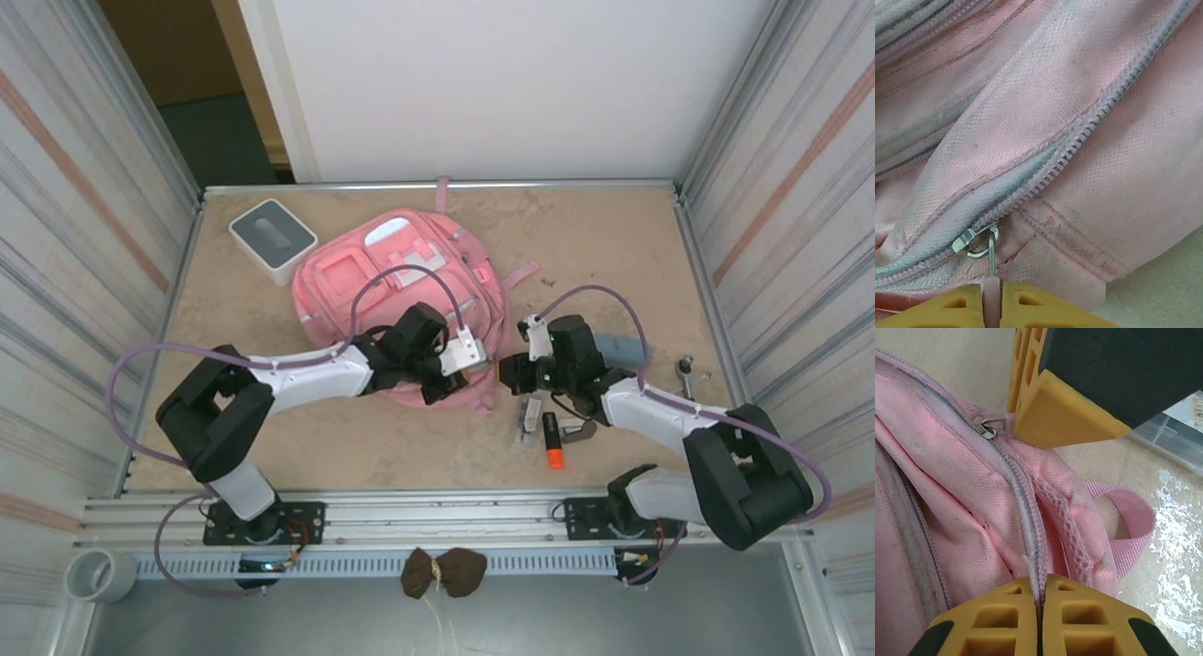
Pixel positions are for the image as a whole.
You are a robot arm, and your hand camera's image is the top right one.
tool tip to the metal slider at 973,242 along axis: 6 millimetres
